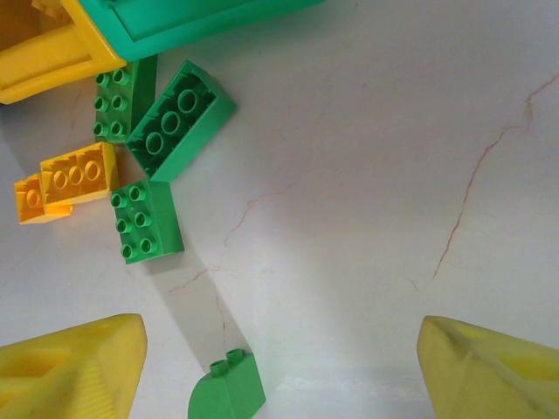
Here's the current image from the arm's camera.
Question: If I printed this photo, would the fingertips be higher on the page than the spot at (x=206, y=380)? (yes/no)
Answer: yes

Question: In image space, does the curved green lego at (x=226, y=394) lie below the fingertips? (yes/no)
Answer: yes

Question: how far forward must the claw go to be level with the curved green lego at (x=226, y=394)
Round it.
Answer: 0.04 m

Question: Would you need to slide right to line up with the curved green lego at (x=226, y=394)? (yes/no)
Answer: no

